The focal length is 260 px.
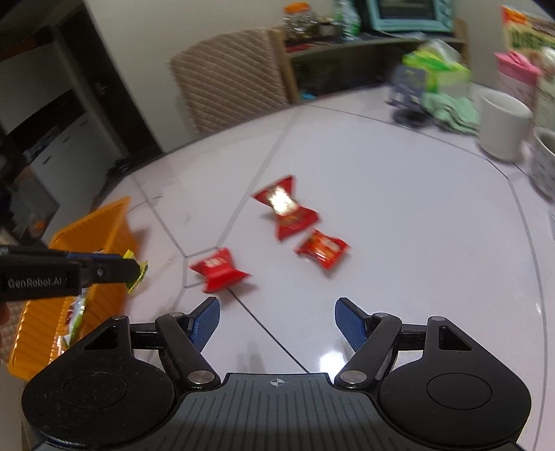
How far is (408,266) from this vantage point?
0.22m

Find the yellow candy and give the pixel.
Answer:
(143, 272)

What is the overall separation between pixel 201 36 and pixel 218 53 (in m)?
0.23

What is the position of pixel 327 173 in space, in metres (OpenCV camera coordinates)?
(0.066, -0.089, 0.336)

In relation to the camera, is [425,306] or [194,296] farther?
[194,296]

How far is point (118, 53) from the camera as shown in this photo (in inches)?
33.84

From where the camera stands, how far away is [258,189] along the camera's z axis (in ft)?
1.16

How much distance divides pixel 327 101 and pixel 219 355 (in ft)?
1.72

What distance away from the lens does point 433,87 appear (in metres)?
0.37

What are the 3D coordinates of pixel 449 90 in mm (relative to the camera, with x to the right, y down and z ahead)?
(334, -292, 359)

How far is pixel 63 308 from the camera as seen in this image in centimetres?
31.3

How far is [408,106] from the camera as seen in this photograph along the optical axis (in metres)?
0.34

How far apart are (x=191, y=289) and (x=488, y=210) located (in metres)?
0.35

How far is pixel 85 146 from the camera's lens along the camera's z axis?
205.8cm

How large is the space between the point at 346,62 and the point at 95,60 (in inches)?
106.39

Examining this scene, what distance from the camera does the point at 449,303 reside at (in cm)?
18.5

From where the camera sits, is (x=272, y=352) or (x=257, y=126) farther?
(x=257, y=126)

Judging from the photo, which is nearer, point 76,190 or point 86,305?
point 86,305
